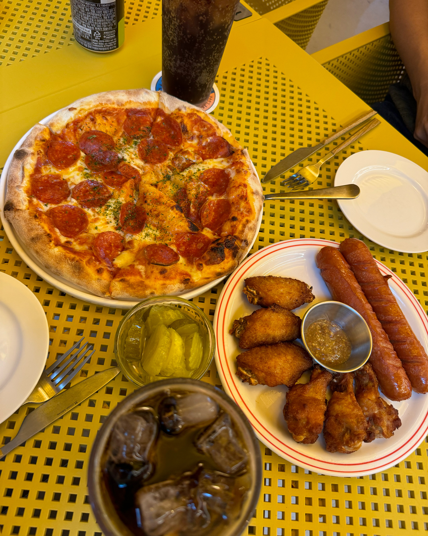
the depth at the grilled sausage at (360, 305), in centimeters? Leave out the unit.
54
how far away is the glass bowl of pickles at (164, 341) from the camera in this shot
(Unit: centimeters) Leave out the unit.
44
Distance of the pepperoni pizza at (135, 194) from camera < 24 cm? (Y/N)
N
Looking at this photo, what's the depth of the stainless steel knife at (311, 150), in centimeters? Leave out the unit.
67
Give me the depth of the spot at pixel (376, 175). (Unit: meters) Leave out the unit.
0.67
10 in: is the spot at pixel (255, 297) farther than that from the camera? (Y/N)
Y
